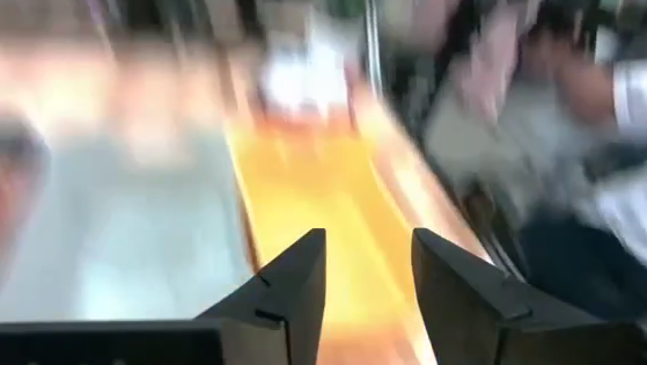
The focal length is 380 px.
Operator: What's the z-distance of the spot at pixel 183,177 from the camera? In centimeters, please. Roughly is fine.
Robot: Approximately 36 centimeters.
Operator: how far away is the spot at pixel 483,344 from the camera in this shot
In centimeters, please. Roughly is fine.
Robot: Approximately 6 centimeters.
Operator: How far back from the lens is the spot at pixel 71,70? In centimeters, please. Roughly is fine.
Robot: Approximately 43 centimeters.
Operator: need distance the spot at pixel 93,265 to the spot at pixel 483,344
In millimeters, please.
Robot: Approximately 291 millimeters.
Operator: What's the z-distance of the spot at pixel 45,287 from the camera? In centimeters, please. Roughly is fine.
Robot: Approximately 26 centimeters.
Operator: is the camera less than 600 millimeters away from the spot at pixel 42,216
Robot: Yes.
